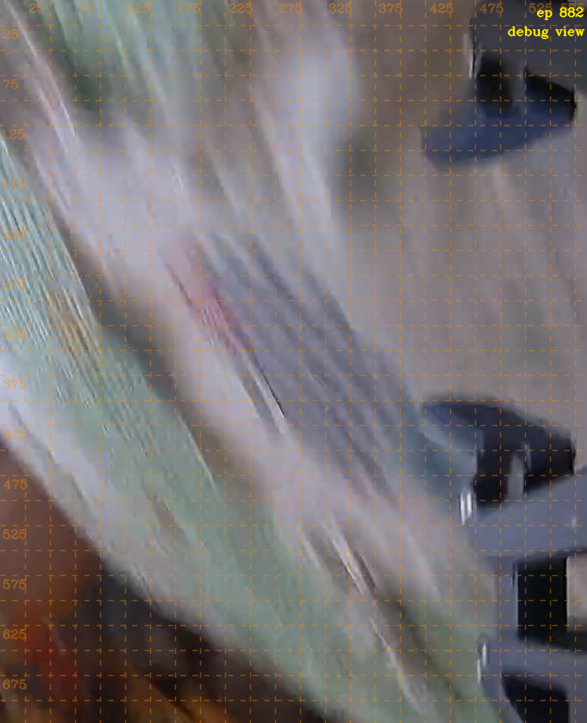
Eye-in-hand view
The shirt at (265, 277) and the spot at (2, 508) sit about two hundred thirty-seven centimetres from each other.
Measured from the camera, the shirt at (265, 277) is thirty-two centimetres away.
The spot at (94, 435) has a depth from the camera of seventy-nine centimetres.
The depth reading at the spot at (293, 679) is one hundred twelve centimetres.
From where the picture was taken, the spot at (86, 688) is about two hundred thirty-six centimetres away.
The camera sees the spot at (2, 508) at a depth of two hundred thirty-eight centimetres.
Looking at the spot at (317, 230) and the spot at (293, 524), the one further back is the spot at (293, 524).
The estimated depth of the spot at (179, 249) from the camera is thirty-five centimetres.
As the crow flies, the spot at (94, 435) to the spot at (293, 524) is thirty-four centimetres.
